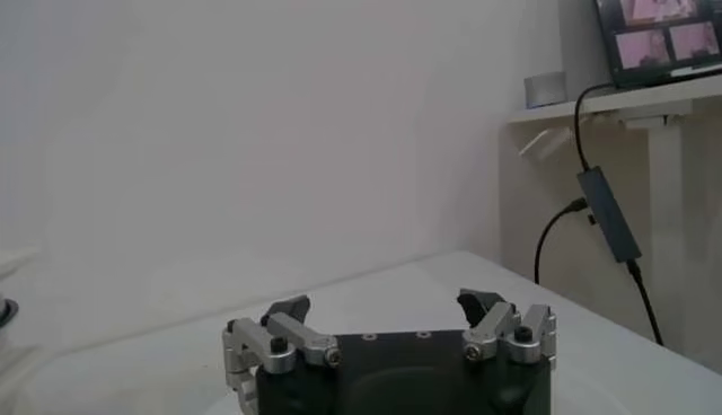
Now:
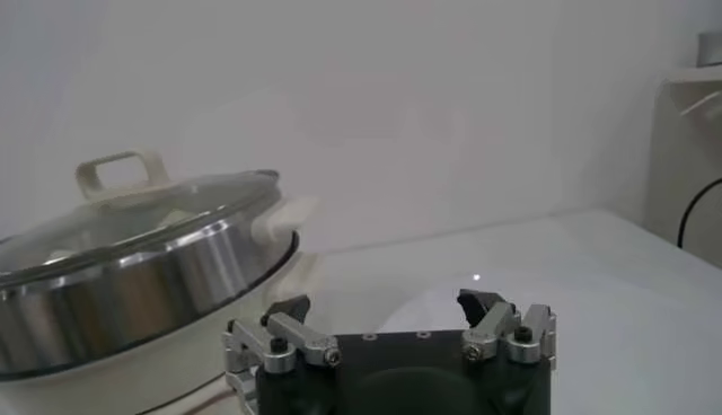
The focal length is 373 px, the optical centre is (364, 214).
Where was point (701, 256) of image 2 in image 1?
[553, 291]
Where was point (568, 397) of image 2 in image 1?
out of view
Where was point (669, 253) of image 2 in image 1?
[531, 289]
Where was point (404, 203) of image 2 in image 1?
[248, 256]
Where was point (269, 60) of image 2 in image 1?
[48, 71]
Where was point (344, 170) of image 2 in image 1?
[166, 218]
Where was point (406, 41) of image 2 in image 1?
[240, 63]
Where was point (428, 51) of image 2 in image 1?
[266, 76]
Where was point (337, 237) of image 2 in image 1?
[160, 306]
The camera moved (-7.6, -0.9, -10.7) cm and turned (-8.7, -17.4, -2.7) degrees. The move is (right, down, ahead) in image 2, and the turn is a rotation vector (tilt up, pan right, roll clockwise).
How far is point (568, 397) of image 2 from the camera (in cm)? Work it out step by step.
In image 1: out of view, so can't triangulate
Depth ≈ 30.9 cm
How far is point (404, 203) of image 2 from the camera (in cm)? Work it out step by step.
In image 1: (248, 256)
Lens distortion: small
Corrected for the turn = (248, 256) rotated by (8.7, 17.4, 2.7) degrees = (365, 196)
Parallax in x = 365 - 404 = -39 px
Pixels from centre = 365 - 364 = 1 px
Depth = (focal length · move right - pixels from centre · move ahead) / parallax = (373 · (-7.6) - 1 · (-10.7)) / (-39) = (-2834.8 - (-10.7)) / (-39) = -2824.1 / (-39) = 72.4 cm
